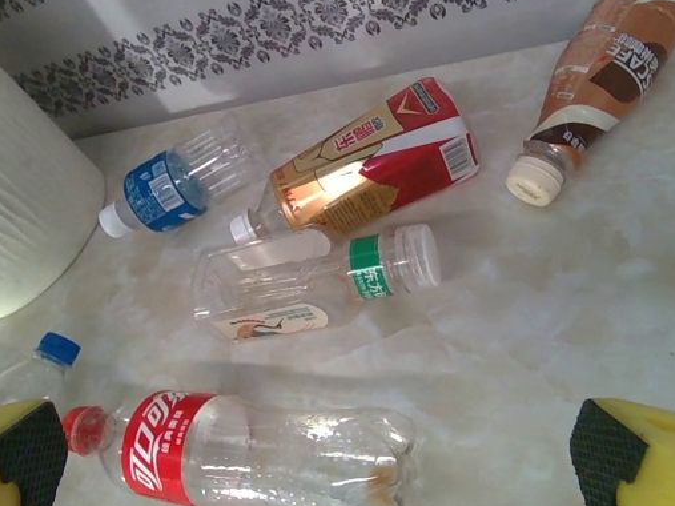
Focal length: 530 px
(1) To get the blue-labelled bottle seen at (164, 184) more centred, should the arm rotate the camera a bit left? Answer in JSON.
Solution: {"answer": "yes"}
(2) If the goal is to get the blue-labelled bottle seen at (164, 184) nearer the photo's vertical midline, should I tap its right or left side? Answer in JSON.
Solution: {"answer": "left"}
